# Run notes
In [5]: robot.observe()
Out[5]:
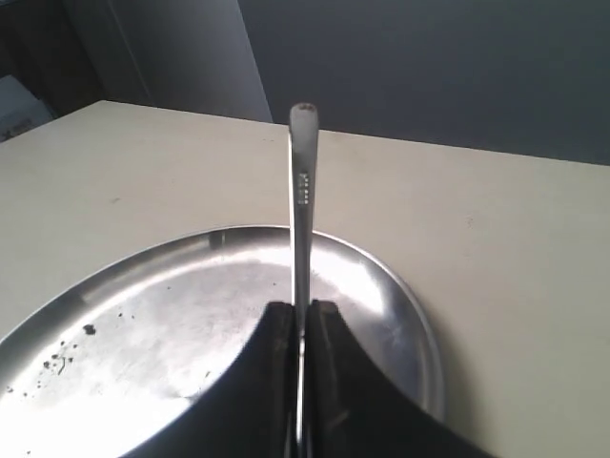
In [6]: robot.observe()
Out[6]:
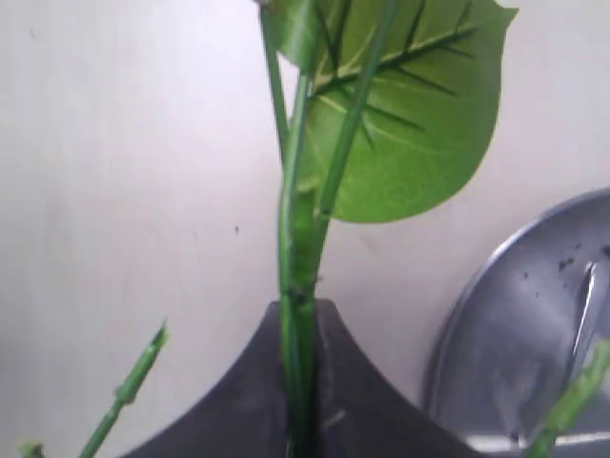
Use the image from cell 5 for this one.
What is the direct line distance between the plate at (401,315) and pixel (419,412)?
About 180 millimetres apart.
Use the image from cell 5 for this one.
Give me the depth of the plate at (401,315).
246 millimetres.
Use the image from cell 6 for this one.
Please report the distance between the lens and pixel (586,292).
Roughly 258 millimetres.
